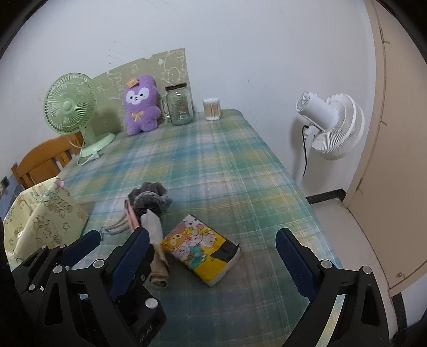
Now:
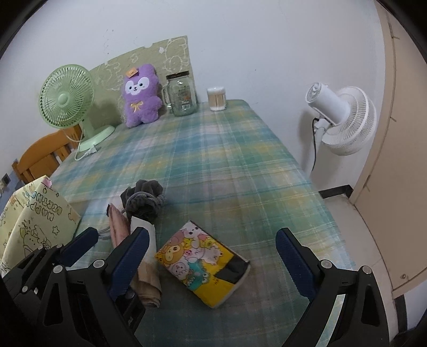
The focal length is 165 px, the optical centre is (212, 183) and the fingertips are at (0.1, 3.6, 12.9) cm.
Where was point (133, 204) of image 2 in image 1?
[141, 201]
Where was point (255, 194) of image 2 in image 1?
[245, 194]
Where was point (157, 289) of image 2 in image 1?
[166, 268]
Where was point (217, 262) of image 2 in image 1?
[212, 245]
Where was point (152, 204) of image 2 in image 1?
[157, 202]
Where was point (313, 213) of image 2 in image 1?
[295, 208]
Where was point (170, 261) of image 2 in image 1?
[174, 246]
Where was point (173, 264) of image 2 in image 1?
[177, 248]
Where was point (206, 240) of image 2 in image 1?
[204, 228]
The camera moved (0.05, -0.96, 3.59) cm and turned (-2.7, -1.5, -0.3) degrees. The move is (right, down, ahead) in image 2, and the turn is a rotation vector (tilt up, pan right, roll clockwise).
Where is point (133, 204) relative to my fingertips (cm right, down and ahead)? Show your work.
In image 1: (141, 201)
Lens distortion: too large to triangulate
Estimated depth: about 16.9 cm
Right of the camera: about -8.8 cm
Down from the camera: about 2.3 cm
From the fingertips = (right, down, depth) - fingertips = (-8.8, 2.3, 16.9) - (0.1, 3.6, 12.9) = (-8.9, -1.3, 4.0) cm
Between the fingers? no
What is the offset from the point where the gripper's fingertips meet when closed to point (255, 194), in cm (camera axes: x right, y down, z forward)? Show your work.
In image 1: (245, 194)
Lens distortion: small
With the camera's turn undone = (245, 194) rotated by (2.7, 1.5, 0.3) degrees = (249, 186)
Disparity in y = 186 - 194 = -8 px, too small to triangulate
Estimated depth: about 20.2 cm
Right of the camera: about 5.5 cm
Down from the camera: about 1.4 cm
From the fingertips = (right, down, depth) - fingertips = (5.5, 1.4, 20.2) - (0.1, 3.6, 12.9) = (5.4, -2.2, 7.3) cm
Between the fingers? no
